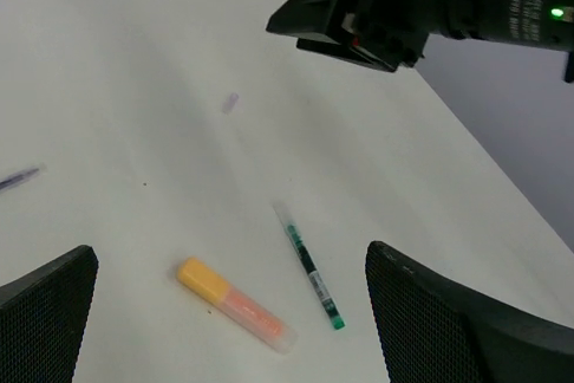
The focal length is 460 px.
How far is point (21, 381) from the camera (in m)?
0.098
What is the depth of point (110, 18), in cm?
57.2
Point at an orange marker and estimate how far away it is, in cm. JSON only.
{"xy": [195, 276], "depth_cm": 39.4}
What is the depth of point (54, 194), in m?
0.406
